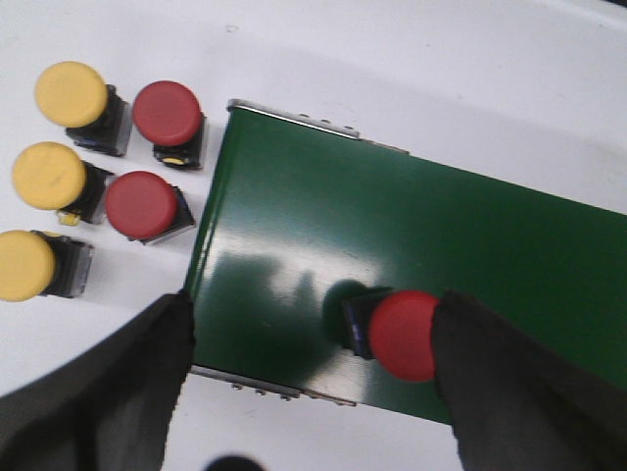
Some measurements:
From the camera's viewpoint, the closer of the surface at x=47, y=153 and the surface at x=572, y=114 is the surface at x=47, y=153.
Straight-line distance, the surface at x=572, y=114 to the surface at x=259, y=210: 270 millimeters.
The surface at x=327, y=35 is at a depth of 368 millimeters.
